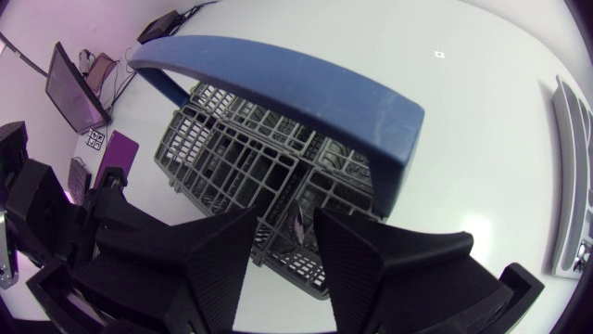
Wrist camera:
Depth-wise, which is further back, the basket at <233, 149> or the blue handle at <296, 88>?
the basket
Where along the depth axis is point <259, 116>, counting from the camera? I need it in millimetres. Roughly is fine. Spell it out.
one hundred seventy-eight millimetres
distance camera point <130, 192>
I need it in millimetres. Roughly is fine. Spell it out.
three hundred eighty-one millimetres
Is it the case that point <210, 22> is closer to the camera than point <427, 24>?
no
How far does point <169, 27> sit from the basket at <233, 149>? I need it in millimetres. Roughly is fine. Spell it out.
eight hundred eight millimetres
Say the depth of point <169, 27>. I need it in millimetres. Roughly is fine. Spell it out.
six hundred twenty-six millimetres
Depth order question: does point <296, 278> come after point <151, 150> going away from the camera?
no
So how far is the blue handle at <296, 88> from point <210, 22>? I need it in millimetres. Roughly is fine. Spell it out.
six hundred seventy-one millimetres
